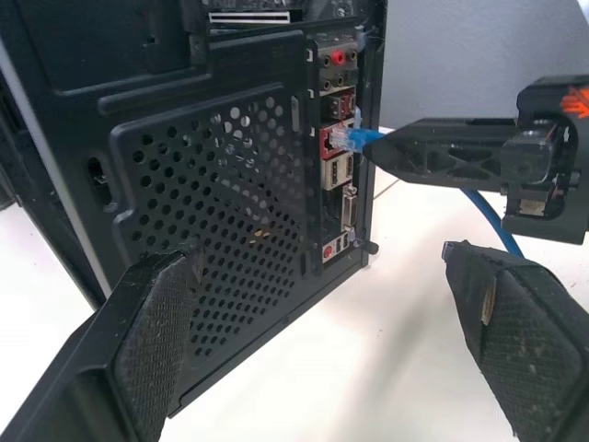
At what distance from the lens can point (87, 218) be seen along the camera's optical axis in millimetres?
133

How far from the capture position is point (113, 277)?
150 mm

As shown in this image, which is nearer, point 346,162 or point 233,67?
point 233,67

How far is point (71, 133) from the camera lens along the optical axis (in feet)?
0.392

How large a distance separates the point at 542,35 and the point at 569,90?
0.501m

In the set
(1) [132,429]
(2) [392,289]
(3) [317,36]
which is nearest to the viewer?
(1) [132,429]

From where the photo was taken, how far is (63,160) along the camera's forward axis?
0.395 feet

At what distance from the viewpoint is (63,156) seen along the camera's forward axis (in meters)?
0.120

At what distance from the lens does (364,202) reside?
276 millimetres

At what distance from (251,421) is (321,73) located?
200 mm

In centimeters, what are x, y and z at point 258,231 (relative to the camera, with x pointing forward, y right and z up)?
(20.7, -2.1, -0.5)

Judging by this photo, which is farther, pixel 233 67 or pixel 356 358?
pixel 356 358

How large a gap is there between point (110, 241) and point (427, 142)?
0.139 metres

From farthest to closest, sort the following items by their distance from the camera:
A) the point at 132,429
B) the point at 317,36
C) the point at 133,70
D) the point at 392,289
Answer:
the point at 392,289, the point at 317,36, the point at 133,70, the point at 132,429

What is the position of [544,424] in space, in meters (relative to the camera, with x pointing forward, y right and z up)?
(0.063, 0.043, -0.035)

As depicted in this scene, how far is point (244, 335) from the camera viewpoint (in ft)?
0.749

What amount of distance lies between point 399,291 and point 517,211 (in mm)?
153

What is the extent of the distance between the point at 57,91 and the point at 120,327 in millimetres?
90

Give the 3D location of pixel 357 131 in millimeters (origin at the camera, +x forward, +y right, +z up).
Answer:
(202, 35, 52)

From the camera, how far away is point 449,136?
15.4 cm

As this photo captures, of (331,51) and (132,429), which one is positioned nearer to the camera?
(132,429)

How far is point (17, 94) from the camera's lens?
4.27 inches
